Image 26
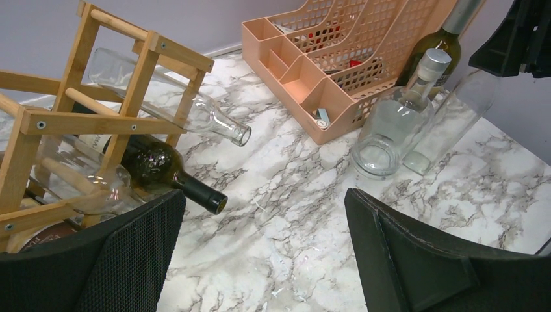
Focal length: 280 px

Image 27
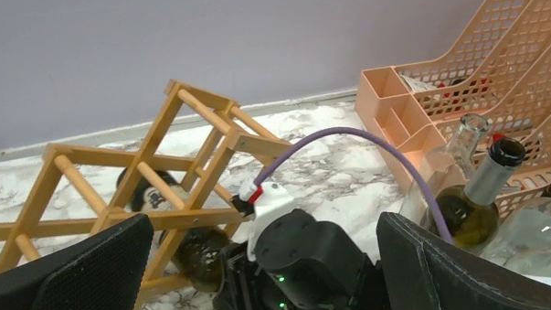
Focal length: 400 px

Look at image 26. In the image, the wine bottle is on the right.
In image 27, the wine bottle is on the right.
